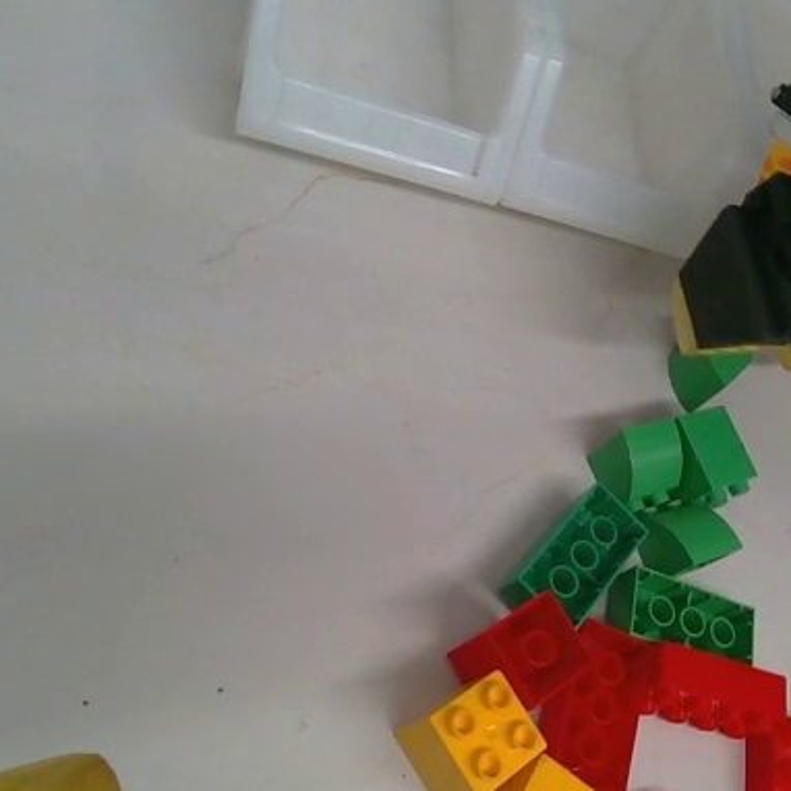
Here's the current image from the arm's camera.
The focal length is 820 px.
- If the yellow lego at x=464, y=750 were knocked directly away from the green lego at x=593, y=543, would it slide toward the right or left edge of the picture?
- Left.
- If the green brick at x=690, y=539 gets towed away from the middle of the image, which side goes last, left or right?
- Left.
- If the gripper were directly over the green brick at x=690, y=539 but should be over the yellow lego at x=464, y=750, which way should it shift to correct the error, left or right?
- Left.
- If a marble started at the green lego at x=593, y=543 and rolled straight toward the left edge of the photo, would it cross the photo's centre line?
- Yes.
